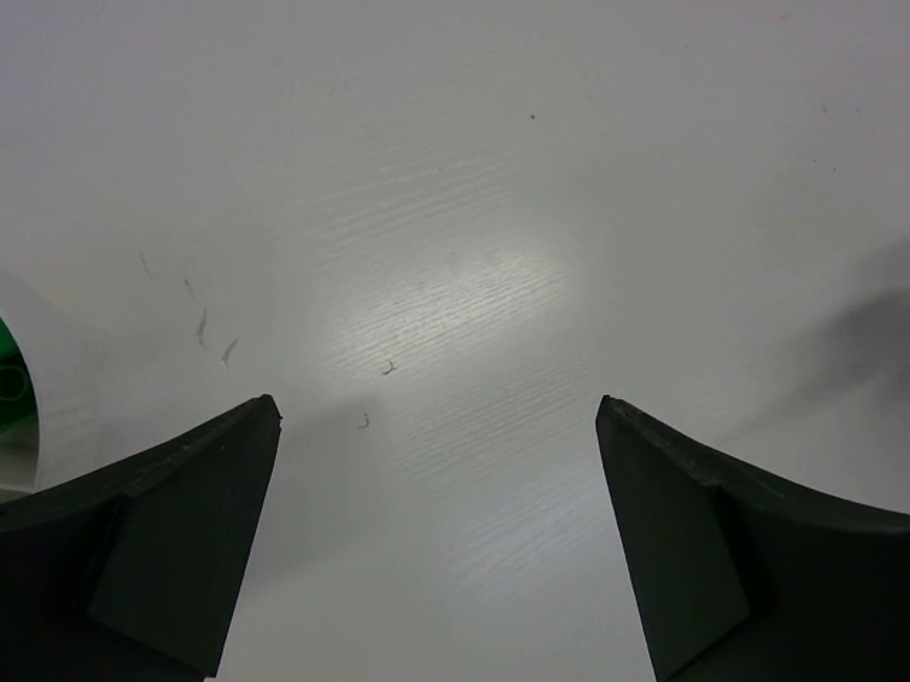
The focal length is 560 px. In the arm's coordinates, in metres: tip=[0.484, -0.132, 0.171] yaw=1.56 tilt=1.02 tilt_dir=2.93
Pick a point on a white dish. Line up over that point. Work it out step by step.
White dish: pixel (46, 372)
Going straight down, the gripper lands at: (353, 407)
Offset right in the image ≈ -0.140 m
Offset up in the image ≈ 0.016 m
Image right, in the arm's axes = (cos(yaw), sin(yaw)) = (cos(1.56), sin(1.56)) = (0.011, 1.000)
Image up, in the arm's axes = (-sin(yaw), cos(yaw)) = (-1.000, 0.011)
Move = offset right × image right + offset up × image up = -0.140 × (0.011, 1.000) + 0.016 × (-1.000, 0.011) = (-0.018, -0.140) m
Goal = tip + move = (0.484, -0.132) + (-0.018, -0.140) = (0.466, -0.272) m
Length of the move = √((-0.018)² + (-0.140)²) = 0.141 m
Lined up before the move (within 0.02 m)? 0.141 ≥ 0.02, so no
